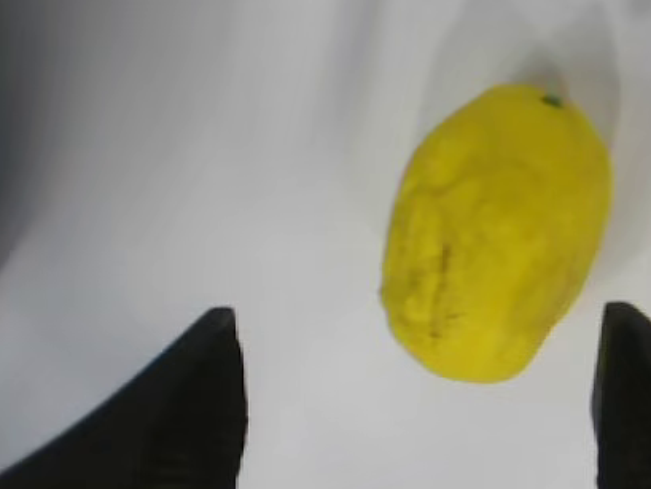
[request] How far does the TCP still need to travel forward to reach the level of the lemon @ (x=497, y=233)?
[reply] ~4.5 centimetres
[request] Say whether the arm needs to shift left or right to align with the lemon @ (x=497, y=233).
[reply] right
